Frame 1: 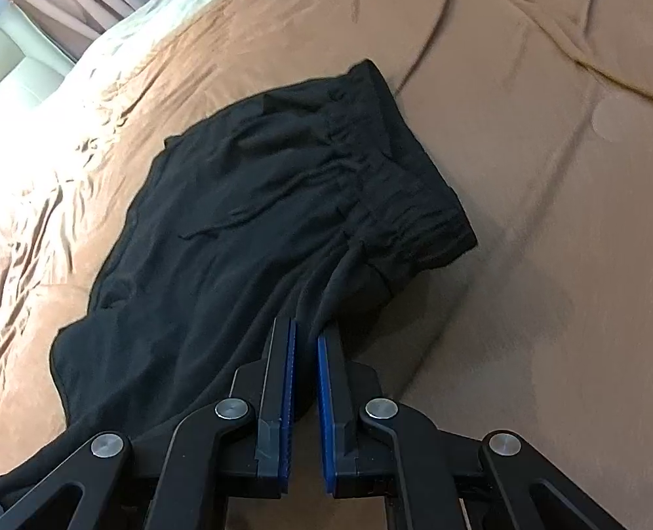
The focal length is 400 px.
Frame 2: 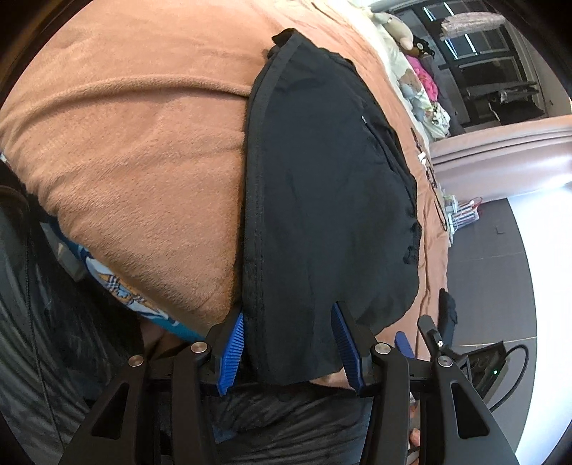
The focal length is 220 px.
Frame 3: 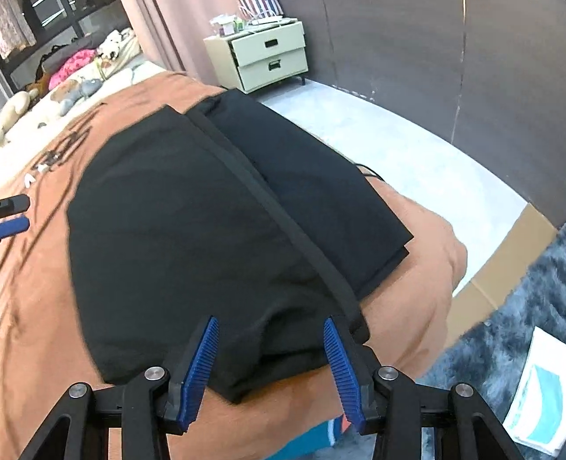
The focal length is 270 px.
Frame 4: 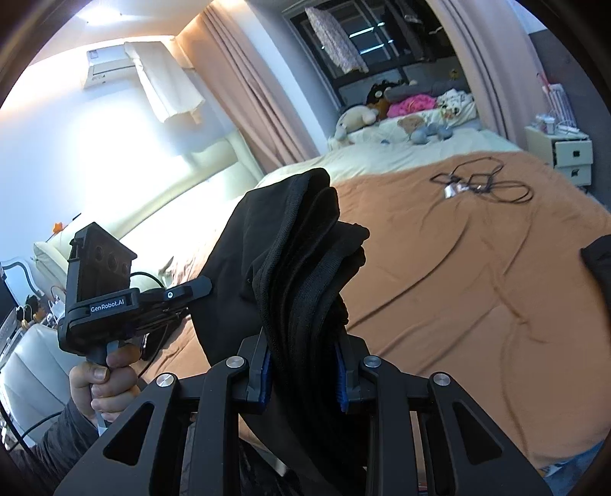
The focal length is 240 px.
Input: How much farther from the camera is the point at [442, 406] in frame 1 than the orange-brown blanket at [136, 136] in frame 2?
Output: 0.112m
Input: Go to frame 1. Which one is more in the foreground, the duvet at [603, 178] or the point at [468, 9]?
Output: the duvet at [603, 178]
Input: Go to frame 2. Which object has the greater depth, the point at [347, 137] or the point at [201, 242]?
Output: the point at [347, 137]
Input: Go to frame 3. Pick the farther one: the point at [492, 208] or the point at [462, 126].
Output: the point at [462, 126]
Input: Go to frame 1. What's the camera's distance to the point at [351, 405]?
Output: 0.089m
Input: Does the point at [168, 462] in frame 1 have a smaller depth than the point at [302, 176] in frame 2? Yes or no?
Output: yes
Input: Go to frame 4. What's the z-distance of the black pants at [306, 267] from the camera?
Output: 0.092m
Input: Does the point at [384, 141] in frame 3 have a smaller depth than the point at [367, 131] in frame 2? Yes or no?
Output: no
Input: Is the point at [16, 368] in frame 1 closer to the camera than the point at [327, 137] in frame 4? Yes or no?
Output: yes
